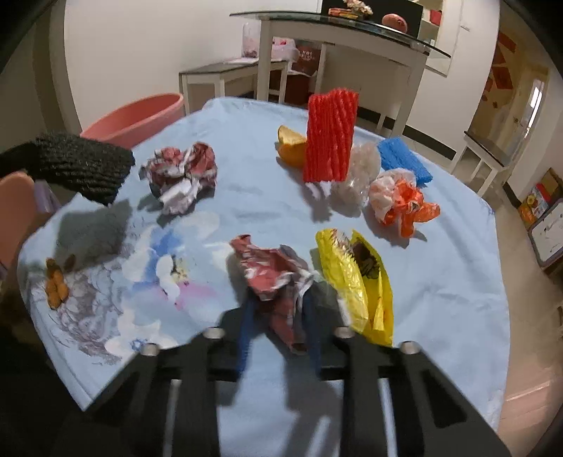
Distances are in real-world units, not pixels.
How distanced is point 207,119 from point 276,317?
317 millimetres

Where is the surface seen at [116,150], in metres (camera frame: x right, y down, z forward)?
(-0.142, -0.076, 0.136)

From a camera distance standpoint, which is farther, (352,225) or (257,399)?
(352,225)

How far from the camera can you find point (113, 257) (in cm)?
14.5

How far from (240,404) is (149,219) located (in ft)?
0.550

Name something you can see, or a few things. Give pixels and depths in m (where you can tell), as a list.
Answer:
- yellow bag (355, 281): 0.125 m
- blue foam net (405, 162)
- red foam net (331, 141)

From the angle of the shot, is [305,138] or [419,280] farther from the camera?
[305,138]

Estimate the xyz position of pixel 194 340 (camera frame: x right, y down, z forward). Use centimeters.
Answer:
(-3.2, 3.8, 7.0)

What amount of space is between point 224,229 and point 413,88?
2.731ft

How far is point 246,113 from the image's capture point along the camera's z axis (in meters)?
0.314

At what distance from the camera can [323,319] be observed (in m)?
0.087

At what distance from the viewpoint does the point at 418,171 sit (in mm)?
225

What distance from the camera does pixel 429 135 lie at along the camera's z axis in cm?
147.1

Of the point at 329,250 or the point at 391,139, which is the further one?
the point at 391,139

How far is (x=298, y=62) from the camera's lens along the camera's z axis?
53.74 inches

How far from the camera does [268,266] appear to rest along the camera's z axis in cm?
11.8

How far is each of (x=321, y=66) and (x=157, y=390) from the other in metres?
1.991

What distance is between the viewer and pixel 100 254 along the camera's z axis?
144mm
